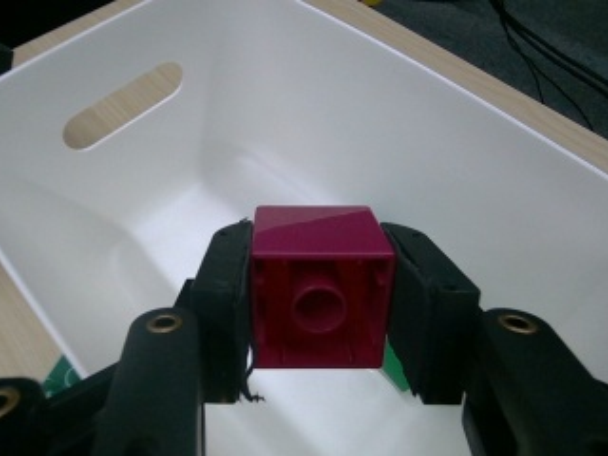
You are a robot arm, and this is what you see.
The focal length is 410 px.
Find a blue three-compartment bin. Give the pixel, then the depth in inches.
blue three-compartment bin not found

